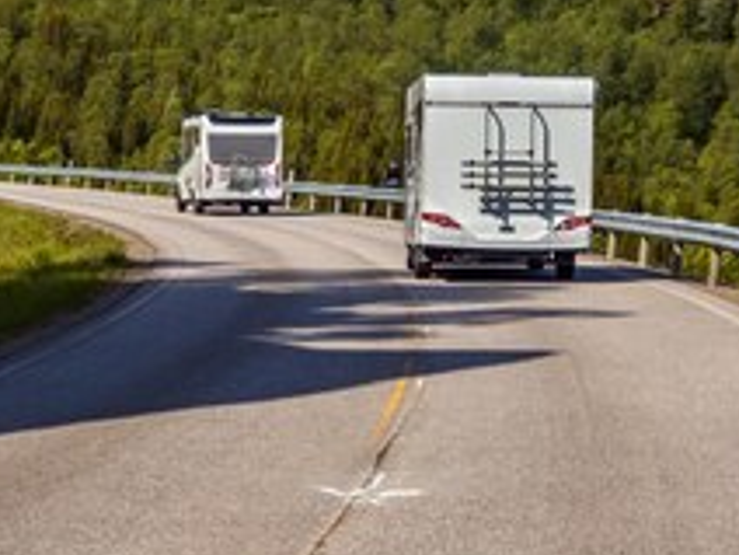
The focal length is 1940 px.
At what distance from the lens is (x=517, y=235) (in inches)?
1168

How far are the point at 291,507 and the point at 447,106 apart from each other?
18.5 m

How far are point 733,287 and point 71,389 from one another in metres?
17.0

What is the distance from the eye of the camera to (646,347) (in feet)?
68.1

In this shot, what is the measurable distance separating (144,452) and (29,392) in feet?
13.2

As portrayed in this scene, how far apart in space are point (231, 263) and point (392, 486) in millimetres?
24195

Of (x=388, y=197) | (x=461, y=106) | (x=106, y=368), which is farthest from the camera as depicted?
(x=388, y=197)

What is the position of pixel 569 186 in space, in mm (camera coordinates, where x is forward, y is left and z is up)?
(29365, -3023, 1371)

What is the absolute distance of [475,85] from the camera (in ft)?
94.7

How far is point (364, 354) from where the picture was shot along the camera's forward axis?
1992cm

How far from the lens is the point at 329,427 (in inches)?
571

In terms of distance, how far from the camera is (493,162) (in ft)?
95.9

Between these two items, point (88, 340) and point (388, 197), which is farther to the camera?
point (388, 197)

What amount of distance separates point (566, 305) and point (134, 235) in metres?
21.3

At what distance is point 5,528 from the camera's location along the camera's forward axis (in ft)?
34.1

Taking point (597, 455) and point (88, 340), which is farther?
point (88, 340)

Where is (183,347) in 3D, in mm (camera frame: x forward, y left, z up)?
(20893, 2009, -749)

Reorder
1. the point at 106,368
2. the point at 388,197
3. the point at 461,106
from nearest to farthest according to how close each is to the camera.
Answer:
1. the point at 106,368
2. the point at 461,106
3. the point at 388,197

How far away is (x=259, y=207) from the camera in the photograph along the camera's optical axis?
60774mm

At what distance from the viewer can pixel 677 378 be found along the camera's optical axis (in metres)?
17.9

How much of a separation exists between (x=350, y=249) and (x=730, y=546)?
3031 cm

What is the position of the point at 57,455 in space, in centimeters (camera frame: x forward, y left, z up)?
(1317, 212, -121)
